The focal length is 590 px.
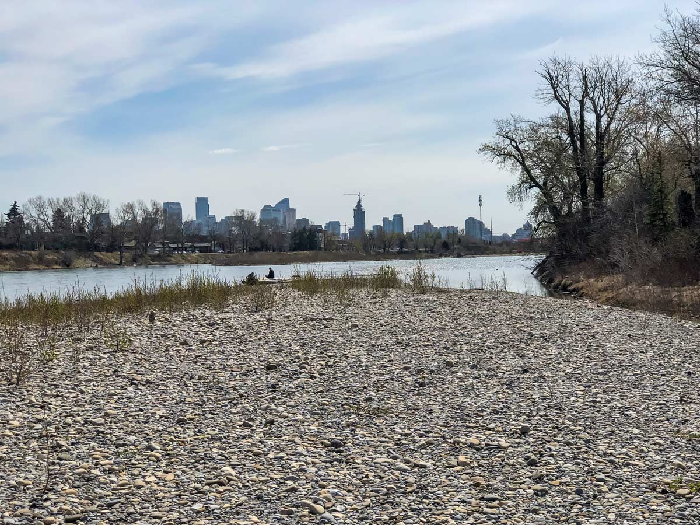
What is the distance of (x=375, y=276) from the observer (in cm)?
2673

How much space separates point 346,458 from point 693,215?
27.7 metres

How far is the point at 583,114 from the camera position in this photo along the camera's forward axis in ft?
107

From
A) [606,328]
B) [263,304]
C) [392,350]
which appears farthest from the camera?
[263,304]

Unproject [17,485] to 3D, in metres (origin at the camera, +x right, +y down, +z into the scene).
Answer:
(-2.71, 1.82, 4.80)

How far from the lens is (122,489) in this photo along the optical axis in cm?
478

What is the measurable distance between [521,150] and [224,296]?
22191mm

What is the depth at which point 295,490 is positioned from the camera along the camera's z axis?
15.8 feet

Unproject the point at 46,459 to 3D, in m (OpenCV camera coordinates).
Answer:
(-2.79, 1.81, 5.39)

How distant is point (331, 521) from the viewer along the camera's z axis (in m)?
4.27

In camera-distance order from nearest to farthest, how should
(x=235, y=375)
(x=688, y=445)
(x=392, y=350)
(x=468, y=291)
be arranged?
(x=688, y=445) → (x=235, y=375) → (x=392, y=350) → (x=468, y=291)

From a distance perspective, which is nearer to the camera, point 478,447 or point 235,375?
point 478,447

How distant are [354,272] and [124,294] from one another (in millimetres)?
20456

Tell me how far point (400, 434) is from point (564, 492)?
1943 millimetres

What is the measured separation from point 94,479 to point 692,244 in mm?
24100

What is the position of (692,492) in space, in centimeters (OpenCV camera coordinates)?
(268, 180, 461)

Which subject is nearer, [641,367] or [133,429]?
[133,429]

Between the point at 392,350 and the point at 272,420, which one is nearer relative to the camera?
the point at 272,420

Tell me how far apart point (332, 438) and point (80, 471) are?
7.80 ft

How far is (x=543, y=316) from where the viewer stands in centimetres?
1600

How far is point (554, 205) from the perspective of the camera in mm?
33656

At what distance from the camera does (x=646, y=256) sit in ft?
80.9

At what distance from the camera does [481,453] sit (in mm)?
5609
